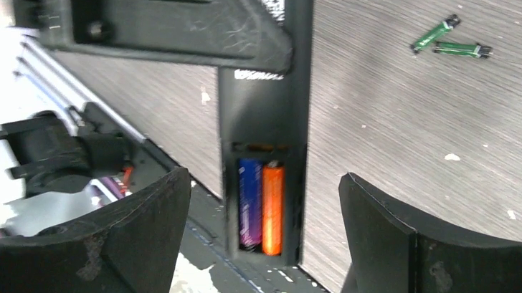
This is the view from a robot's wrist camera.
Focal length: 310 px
required lateral move for the dark green battery located at x=451, y=22: right
forward reach from fingertips to the dark green battery located at x=451, y=22: 0.16 m
Euclidean distance to the bright orange battery located at x=272, y=169 from fingertips: 0.02 m
